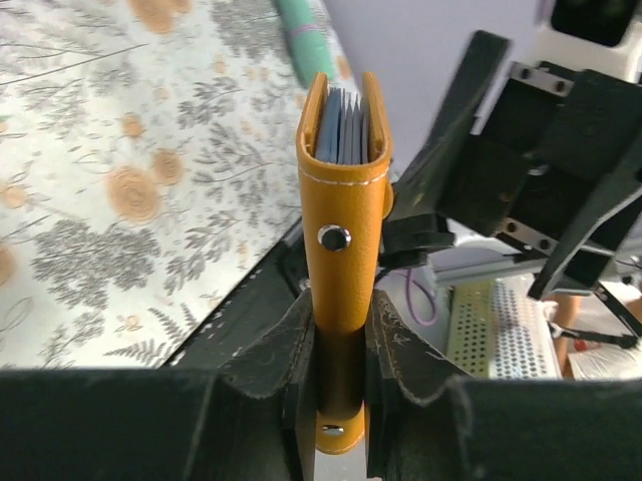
Looking from the camera, how much further away is the spot at (64, 256) than the folded card holder near (340, 180)? Reply in plain English.
The depth gap between the folded card holder near (340, 180) and the farther spot at (64, 256) is 0.191 m.
Depth to the spot at (225, 203), please. Reply in plain English.
Looking through the camera, the spot at (225, 203) is about 0.400 m away.
Of the spot at (324, 372) and the spot at (216, 57), which is a longer way from the camera? Reply in plain English.
Out of the spot at (324, 372) and the spot at (216, 57), the one further from the camera is the spot at (216, 57).
The spot at (302, 238) vs the spot at (575, 149): is the first one farther from the camera? (yes/no)
yes
Estimate the real-world distance between the folded card holder near (340, 180) and the spot at (575, 149). Reply in plain English.
The folded card holder near (340, 180) and the spot at (575, 149) sit about 0.180 m from each other.
Compute the depth of the spot at (263, 234) in camera coordinates. Reply in plain English.
The spot at (263, 234) has a depth from the camera of 0.435 m.
Tell me how far it is between the spot at (324, 372) and the spot at (225, 203). Reply in plain English.
The actual distance between the spot at (324, 372) and the spot at (225, 203) is close to 0.305 m.
